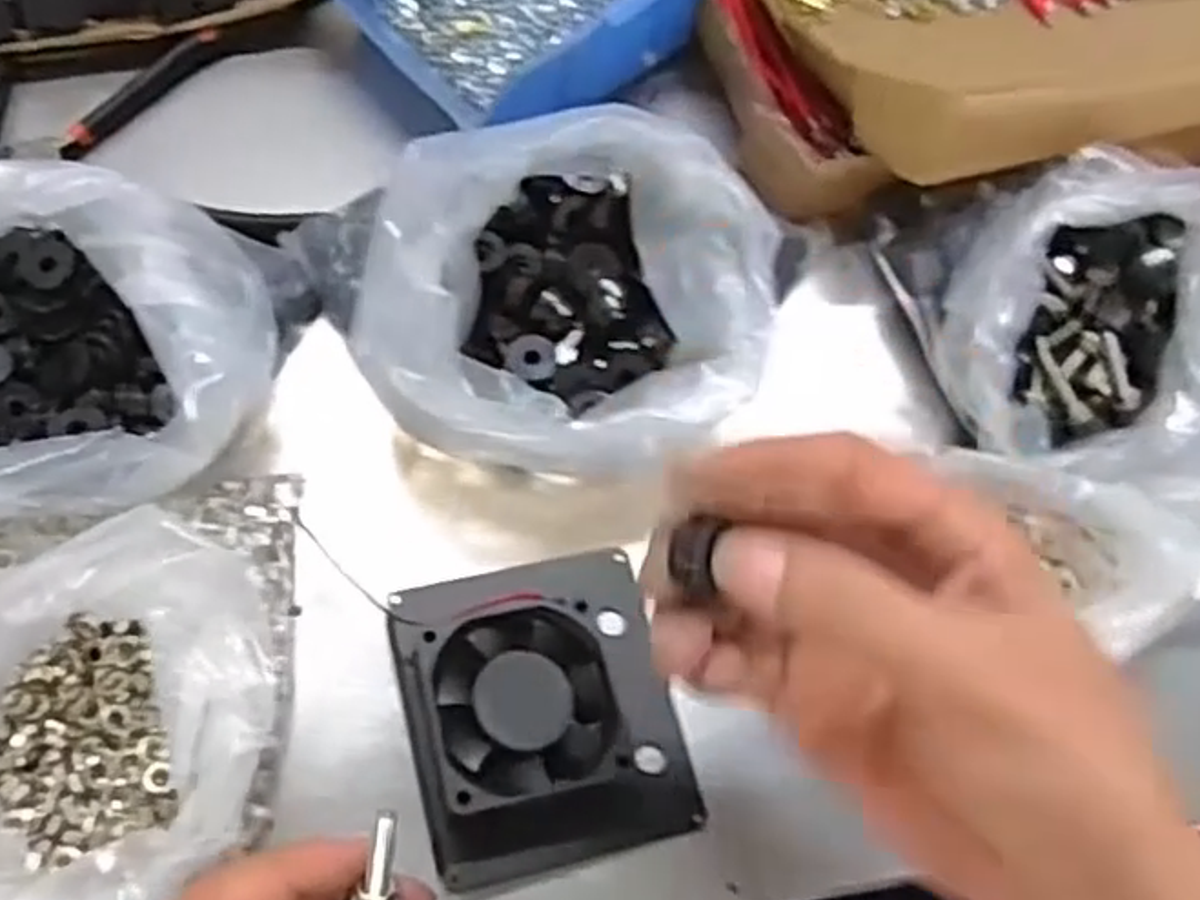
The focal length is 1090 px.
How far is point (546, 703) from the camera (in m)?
0.337
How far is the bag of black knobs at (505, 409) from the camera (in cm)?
38.2
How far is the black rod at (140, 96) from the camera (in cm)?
46.1
